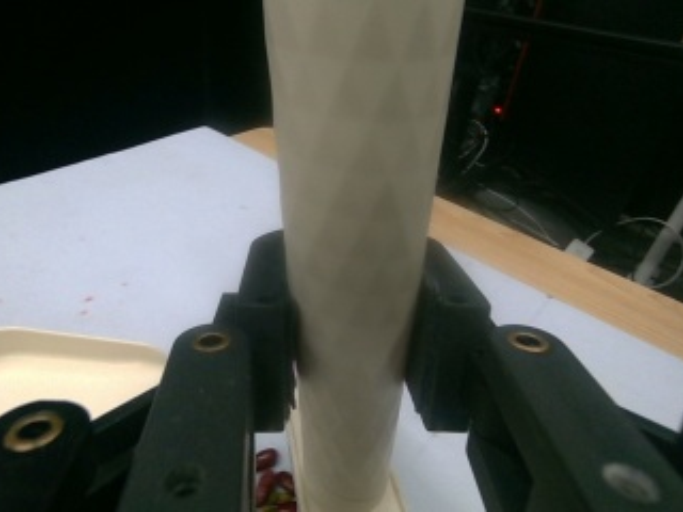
What's the length of the vector from the handle at (363, 214) to point (141, 193)? In centimeters, please. Round it.

Around 37 cm

which one closer to camera, point (141, 193) or the handle at (363, 214)?

The handle at (363, 214)

How far does point (26, 208) lie from the point of view of this shot? In centimeters, please. Round it.

Around 36 cm

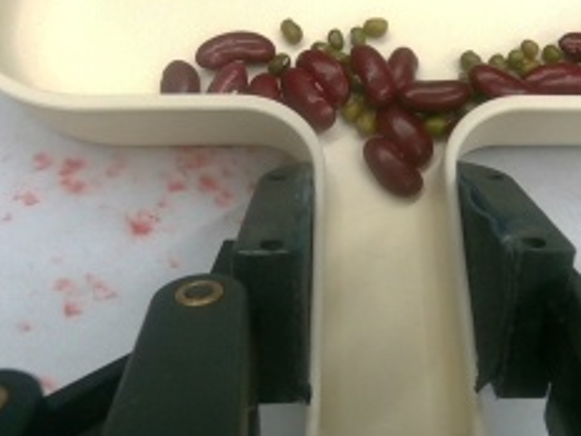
What's the length of the vector from the beans at (411, 78) to point (334, 156)? In centimeters, please. Round it.

Around 2 cm

How far does the beans at (411, 78) lie from the point of view of this shot? In centimeters, please. Round it.

Around 11 cm

